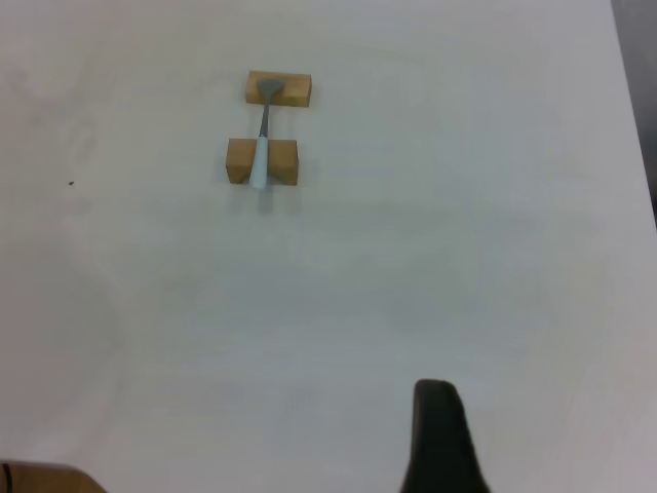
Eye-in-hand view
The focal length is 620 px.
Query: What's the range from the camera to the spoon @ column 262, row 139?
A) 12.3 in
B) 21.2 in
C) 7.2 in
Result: B)
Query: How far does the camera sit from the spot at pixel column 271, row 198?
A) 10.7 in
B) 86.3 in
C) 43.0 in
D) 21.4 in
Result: D)
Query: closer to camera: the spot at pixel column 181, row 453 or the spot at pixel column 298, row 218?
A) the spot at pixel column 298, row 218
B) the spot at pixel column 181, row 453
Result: B)
